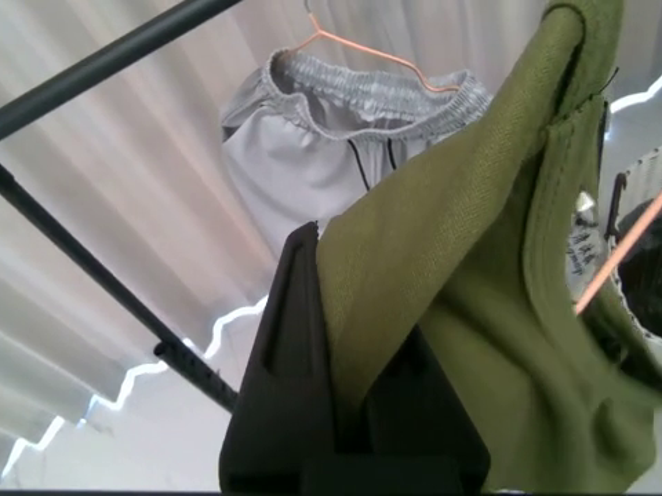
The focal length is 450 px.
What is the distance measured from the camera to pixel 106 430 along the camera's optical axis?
60.05 inches

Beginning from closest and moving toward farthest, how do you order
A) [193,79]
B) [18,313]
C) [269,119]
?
[269,119] → [193,79] → [18,313]

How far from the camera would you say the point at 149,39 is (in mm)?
393

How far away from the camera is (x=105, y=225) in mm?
1231

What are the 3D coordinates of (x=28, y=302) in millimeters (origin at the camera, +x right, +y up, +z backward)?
(-922, -166, -1273)

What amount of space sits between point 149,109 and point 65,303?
69.1 cm

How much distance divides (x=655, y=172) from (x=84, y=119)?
132.2 centimetres

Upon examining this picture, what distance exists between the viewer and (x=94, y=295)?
1349mm

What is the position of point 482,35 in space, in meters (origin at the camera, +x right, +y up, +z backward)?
(0.442, 0.631, -1.369)

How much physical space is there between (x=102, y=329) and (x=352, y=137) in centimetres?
130.1

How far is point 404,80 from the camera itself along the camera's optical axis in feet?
1.617

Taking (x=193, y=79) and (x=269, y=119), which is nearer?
(x=269, y=119)

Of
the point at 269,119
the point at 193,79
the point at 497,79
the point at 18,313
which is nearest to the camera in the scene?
the point at 269,119

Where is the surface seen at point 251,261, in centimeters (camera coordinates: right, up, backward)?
(-27.7, -4.6, -153.5)

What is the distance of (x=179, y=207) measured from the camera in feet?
4.274

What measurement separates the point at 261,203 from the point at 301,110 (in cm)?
19.7

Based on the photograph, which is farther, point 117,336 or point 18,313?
point 117,336

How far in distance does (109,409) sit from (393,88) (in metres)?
1.601

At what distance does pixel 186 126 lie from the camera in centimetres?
116.4

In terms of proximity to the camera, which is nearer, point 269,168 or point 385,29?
point 269,168

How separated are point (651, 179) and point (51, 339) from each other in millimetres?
1714

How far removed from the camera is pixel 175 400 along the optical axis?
152.2 cm

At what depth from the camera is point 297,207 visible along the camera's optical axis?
684 millimetres
